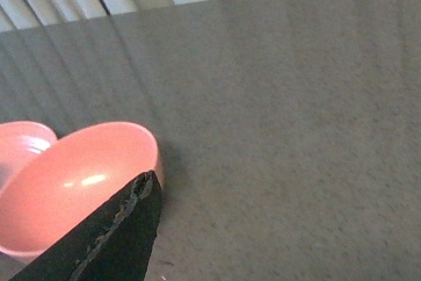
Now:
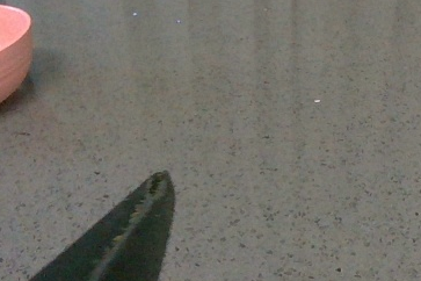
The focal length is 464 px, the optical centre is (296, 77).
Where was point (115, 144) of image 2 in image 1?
[249, 280]
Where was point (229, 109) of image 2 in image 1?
[353, 229]
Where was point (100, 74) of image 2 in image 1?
[224, 178]
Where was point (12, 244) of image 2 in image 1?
out of view
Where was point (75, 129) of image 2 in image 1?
[211, 257]
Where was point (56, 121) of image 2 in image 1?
[193, 245]
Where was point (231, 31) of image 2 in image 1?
[342, 107]
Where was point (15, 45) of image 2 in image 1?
hidden
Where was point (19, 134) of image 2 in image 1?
[163, 263]
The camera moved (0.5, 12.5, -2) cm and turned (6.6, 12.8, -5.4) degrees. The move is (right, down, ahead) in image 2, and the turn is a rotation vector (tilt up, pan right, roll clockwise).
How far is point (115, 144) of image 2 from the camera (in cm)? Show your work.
In image 1: (249, 280)
Lens distortion: small
Without the rotation = (249, 280) rotated by (-6.6, -12.8, 5.4) degrees = (109, 350)
Shift in y = 350 - 144 = 206 px
Pixels from centre = 350 - 77 = 273 px
Depth = (focal length × move down - pixels from centre × move ahead) / shift = (464 × 12.5 - 273 × (-2)) / 206 = (5800 - (-546)) / 206 = 6346 / 206 = 30.8 cm
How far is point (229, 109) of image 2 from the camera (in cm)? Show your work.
In image 1: (353, 229)
Lens distortion: small
Without the rotation = (353, 229) rotated by (-6.6, -12.8, 5.4) degrees = (231, 291)
Shift in y = 291 - 109 = 182 px
Pixels from centre = 291 - 77 = 214 px
Depth = (focal length × move down - pixels from centre × move ahead) / shift = (464 × 12.5 - 214 × (-2)) / 182 = (5800 - (-428)) / 182 = 6228 / 182 = 34.2 cm
